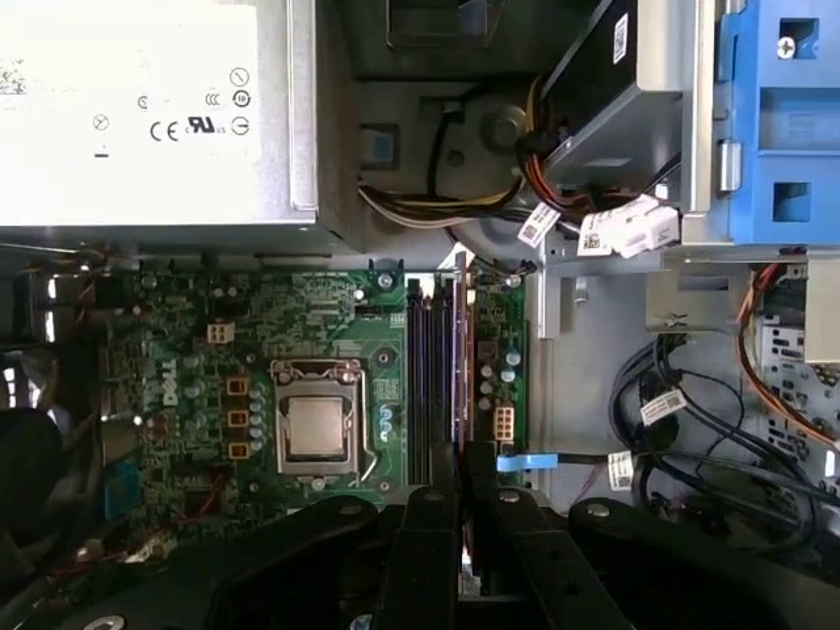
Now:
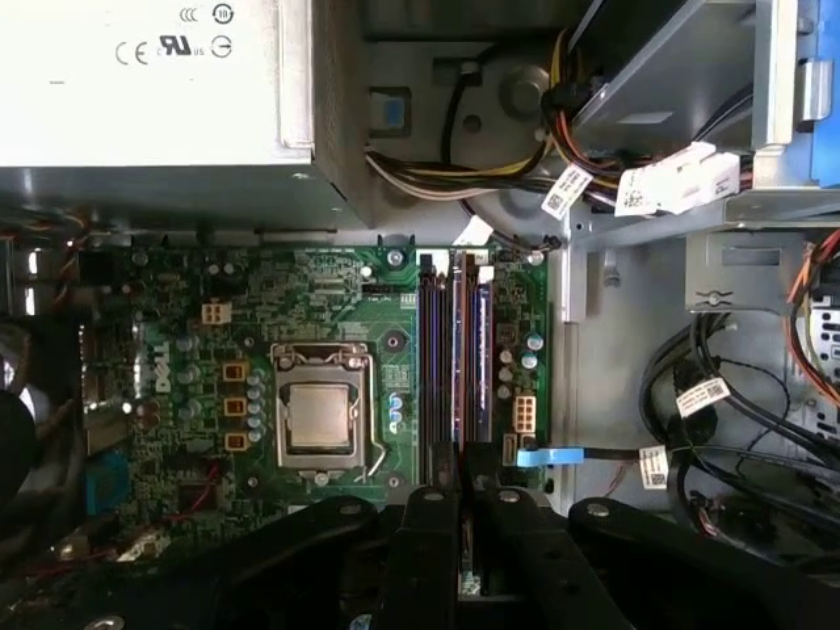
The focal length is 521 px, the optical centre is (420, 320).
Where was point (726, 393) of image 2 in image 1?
[683, 403]
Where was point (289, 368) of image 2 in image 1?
[288, 382]
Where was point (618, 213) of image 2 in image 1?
[580, 253]
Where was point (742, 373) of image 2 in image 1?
[701, 384]
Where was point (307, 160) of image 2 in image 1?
[312, 220]
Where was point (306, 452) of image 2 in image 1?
[304, 459]
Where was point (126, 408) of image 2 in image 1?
[137, 421]
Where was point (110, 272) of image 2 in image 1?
[121, 294]
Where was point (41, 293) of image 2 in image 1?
[60, 316]
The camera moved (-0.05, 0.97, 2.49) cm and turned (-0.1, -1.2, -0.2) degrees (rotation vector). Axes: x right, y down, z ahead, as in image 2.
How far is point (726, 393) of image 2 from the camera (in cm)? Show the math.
Match in image 1: (683, 403)
Lens distortion: small
With the camera's turn undone = (683, 403) rotated by (0.1, 1.2, 0.2) degrees = (696, 404)
Parallax in x = 696 - 726 = -30 px
Pixels from centre = 696 - 420 = 276 px
Depth = (focal length * move right - pixels from centre * move ahead) / parallax = (521 * (-0.05) - 276 * 2.49) / (-30) = (-26.05 - 687.24) / (-30) = -713.29 / (-30) = 23.8 cm
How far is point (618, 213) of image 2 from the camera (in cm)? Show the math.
Match in image 1: (580, 253)
Lens distortion: small
With the camera's turn undone = (580, 253) rotated by (0.1, 1.2, 0.2) degrees = (592, 252)
Parallax in y = 252 - 213 = 39 px
Pixels from centre = 252 - 320 = -68 px
Depth = (focal length * move down - pixels from centre * move ahead) / parallax = (521 * 0.97 - (-68) * 2.49) / 39 = (505.37 - (-169.32)) / 39 = 674.69 / 39 = 17.3 cm
